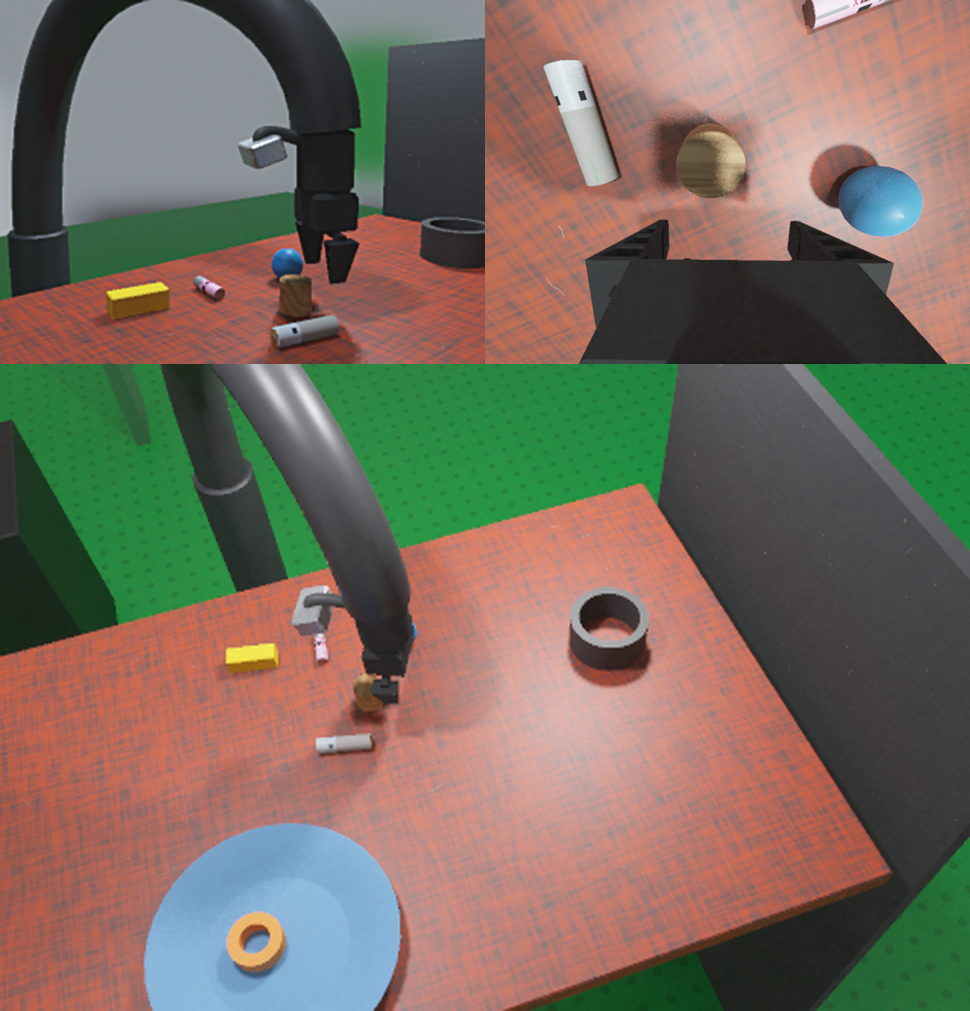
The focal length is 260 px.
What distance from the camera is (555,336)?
19.7cm

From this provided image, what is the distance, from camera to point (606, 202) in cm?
16.5

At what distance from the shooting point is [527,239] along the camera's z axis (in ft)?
0.554

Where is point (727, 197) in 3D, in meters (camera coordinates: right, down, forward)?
(-0.002, 0.010, 0.170)

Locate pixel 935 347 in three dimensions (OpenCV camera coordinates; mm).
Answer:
(164, 133, 226)

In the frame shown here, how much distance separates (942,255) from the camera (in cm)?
19.7

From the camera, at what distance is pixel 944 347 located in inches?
8.92

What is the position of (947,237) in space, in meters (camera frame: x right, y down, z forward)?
(0.147, 0.037, 0.192)

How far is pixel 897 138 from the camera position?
167 millimetres

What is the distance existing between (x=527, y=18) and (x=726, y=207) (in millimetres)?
151

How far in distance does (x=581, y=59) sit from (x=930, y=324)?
0.305 m

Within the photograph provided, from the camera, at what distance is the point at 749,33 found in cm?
14.1

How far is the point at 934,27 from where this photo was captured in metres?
0.149

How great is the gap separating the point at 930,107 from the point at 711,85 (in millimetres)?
127

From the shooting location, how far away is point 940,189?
180 mm
